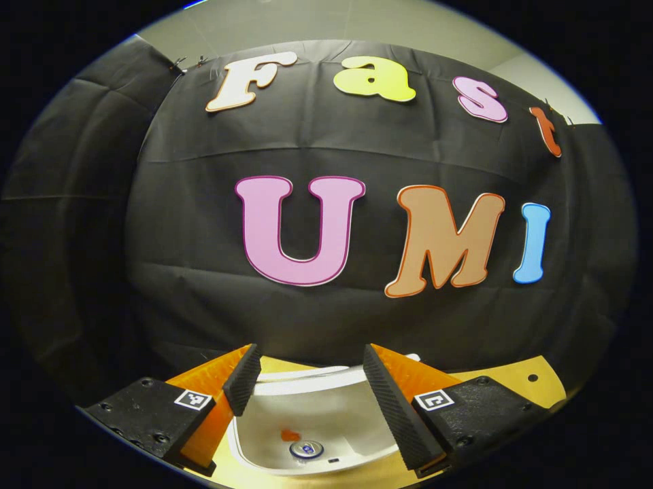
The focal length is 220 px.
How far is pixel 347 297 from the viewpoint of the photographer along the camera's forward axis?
52.3cm

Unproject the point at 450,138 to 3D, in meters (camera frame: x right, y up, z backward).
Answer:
(0.326, 0.310, -0.425)

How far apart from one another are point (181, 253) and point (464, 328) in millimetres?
881

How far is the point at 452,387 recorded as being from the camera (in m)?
0.07

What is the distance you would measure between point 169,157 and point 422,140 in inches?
28.37

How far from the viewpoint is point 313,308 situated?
53.4 centimetres

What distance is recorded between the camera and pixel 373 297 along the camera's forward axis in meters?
0.52

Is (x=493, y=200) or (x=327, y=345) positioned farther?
(x=327, y=345)

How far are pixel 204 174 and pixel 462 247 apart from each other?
711mm

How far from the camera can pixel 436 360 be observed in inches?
21.52

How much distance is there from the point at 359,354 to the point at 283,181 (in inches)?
23.28

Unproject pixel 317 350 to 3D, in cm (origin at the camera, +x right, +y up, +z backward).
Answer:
(-2.2, -36.2, -57.2)

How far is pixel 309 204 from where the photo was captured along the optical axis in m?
0.49

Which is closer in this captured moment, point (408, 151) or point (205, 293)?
point (408, 151)

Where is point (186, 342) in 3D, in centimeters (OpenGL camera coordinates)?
(-48.5, -39.1, -55.8)

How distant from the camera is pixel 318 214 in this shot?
1.610 ft

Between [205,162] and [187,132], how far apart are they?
6.50 inches

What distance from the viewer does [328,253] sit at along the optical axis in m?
0.50

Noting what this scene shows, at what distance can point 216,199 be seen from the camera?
1.644 feet

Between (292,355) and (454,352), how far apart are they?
535 mm

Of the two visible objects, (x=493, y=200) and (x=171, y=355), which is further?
(x=171, y=355)
